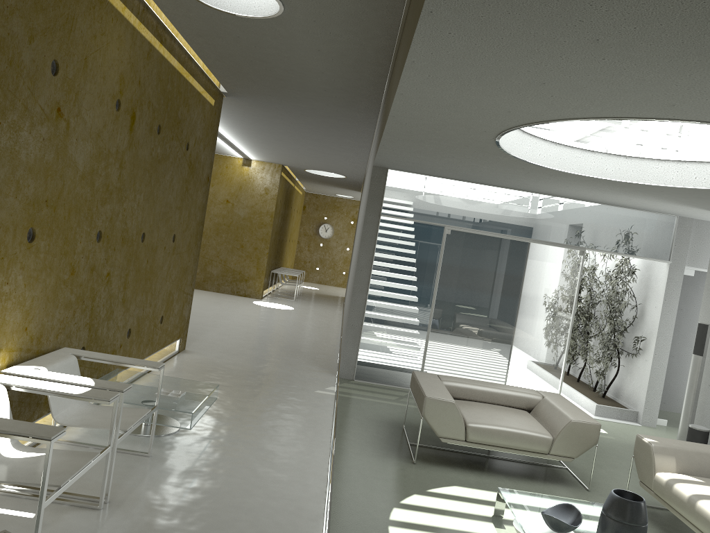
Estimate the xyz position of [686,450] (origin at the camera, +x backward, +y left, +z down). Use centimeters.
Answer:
(-466, -252, 139)

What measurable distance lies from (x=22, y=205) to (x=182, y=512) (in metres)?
2.00

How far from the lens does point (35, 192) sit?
364cm

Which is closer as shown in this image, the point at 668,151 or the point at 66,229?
the point at 66,229

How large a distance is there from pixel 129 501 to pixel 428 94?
3.05m

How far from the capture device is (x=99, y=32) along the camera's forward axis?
4136 mm

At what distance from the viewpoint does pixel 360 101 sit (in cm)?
697

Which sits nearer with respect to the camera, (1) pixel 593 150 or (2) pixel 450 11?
(2) pixel 450 11

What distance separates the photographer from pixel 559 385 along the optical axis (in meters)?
7.77

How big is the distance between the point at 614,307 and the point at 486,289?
197cm

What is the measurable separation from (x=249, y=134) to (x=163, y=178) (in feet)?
16.5

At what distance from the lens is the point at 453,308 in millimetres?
7721

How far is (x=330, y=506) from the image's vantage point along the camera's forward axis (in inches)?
157

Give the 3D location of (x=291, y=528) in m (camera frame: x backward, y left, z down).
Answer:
(-3.61, 0.37, 1.54)

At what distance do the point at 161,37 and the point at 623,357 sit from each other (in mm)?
7125

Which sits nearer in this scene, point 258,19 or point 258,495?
point 258,495

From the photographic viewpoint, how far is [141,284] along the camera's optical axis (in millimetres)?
5827

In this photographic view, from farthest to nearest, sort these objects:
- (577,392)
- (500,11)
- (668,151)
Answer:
(577,392) → (668,151) → (500,11)

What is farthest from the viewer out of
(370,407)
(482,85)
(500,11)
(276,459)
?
(370,407)

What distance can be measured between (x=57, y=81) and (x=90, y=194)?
0.93 metres

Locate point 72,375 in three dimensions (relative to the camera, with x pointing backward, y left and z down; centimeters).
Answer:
(-365, 168, 65)

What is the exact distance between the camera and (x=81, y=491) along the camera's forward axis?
3.65m

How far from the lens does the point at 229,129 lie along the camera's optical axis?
34.8 feet
